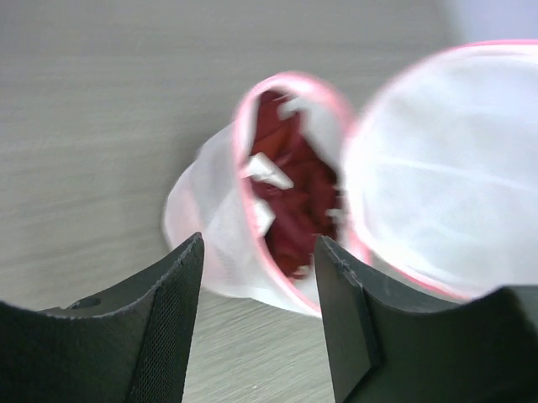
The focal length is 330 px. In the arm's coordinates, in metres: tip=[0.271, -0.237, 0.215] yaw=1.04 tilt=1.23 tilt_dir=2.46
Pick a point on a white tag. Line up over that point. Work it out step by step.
White tag: at (262, 170)
Where the gripper would land: (185, 281)
Gap right in the image ≈ 0.041 m
Gap up in the image ≈ 0.083 m
Image right, in the arm's axes = (cos(yaw), sin(yaw)) = (cos(1.04), sin(1.04)) = (0.506, 0.862)
Image up, in the arm's axes = (-sin(yaw), cos(yaw)) = (-0.862, 0.506)
Move = gap right · image right + gap up · image up = 0.041 · (0.506, 0.862) + 0.083 · (-0.862, 0.506) = (-0.051, 0.077) m
Goal = tip + move = (0.271, -0.237) + (-0.051, 0.077) = (0.220, -0.160) m
Distance to move = √((-0.051)² + 0.077²) = 0.092 m
Lined up to begin with (within 0.02 m)? 0.092 ≥ 0.02, so no
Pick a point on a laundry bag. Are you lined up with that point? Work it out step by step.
Laundry bag: at (440, 153)
Where the gripper would land: (185, 281)
Gap right in the image ≈ 0.116 m
Gap up in the image ≈ 0.063 m
Image right, in the arm's axes = (cos(yaw), sin(yaw)) = (cos(1.04), sin(1.04)) = (0.506, 0.862)
Image up, in the arm's axes = (-sin(yaw), cos(yaw)) = (-0.862, 0.506)
Move = gap right · image right + gap up · image up = 0.116 · (0.506, 0.862) + 0.063 · (-0.862, 0.506) = (0.004, 0.132) m
Goal = tip + move = (0.271, -0.237) + (0.004, 0.132) = (0.275, -0.105) m
Distance to move = √(0.004² + 0.132²) = 0.132 m
Lined up (within 0.02 m)? 0.132 ≥ 0.02, so no
